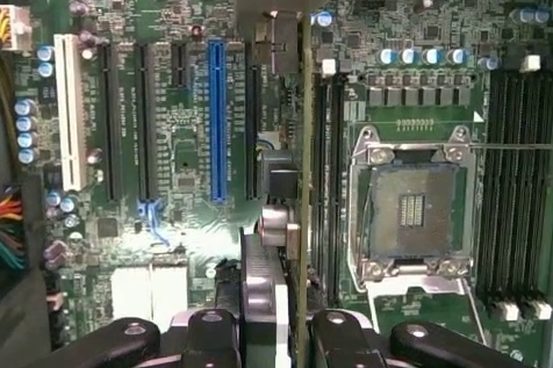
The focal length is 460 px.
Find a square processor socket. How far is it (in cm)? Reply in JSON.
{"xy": [410, 216], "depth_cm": 27.5}
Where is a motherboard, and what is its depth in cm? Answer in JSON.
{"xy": [157, 116], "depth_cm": 26.3}
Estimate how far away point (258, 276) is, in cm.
12.1
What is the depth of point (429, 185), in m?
0.27
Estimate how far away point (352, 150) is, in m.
0.27
